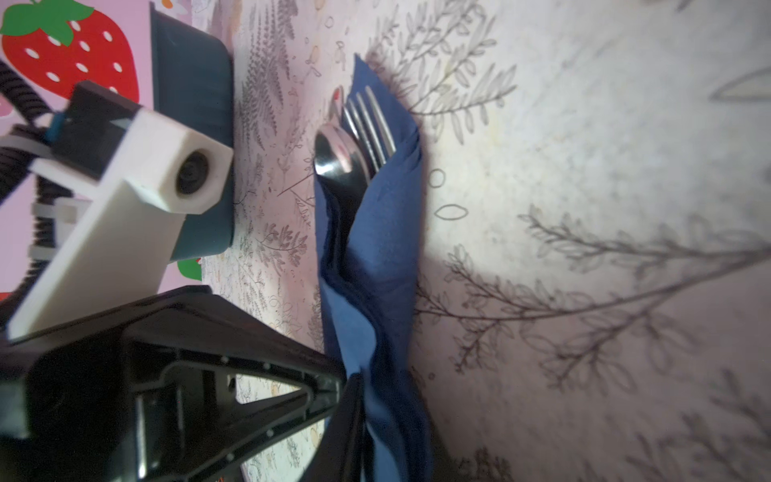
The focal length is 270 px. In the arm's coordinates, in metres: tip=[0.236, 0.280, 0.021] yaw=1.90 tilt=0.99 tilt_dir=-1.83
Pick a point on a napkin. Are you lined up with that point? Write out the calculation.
Napkin: at (368, 270)
Where the gripper would land, going straight down: (399, 379)
Offset right in the image ≈ -0.004 m
Offset up in the image ≈ 0.038 m
Image right, in the arm's axes = (cos(yaw), sin(yaw)) = (cos(1.90), sin(1.90)) = (-0.323, 0.946)
Image up, in the arm's axes = (-sin(yaw), cos(yaw)) = (-0.946, -0.323)
Move = offset right × image right + offset up × image up = -0.004 × (-0.323, 0.946) + 0.038 × (-0.946, -0.323) = (-0.035, -0.016) m
Goal = tip + move = (0.236, 0.280) + (-0.035, -0.016) = (0.201, 0.264) m
Length of the move = √((-0.035)² + (-0.016)²) = 0.038 m
Lined up (within 0.02 m)? 0.038 ≥ 0.02, so no
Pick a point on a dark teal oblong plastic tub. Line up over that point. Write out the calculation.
Dark teal oblong plastic tub: at (191, 57)
Where the gripper would land, going straight down: (399, 379)
Offset right in the image ≈ -0.234 m
Offset up in the image ≈ 0.209 m
Image right, in the arm's axes = (cos(yaw), sin(yaw)) = (cos(1.90), sin(1.90)) = (-0.323, 0.946)
Image up, in the arm's axes = (-sin(yaw), cos(yaw)) = (-0.946, -0.323)
Move = offset right × image right + offset up × image up = -0.234 × (-0.323, 0.946) + 0.209 × (-0.946, -0.323) = (-0.122, -0.289) m
Goal = tip + move = (0.236, 0.280) + (-0.122, -0.289) = (0.114, -0.009) m
Length of the move = √((-0.122)² + (-0.289)²) = 0.314 m
Lined up to begin with (within 0.02 m)? 0.314 ≥ 0.02, so no
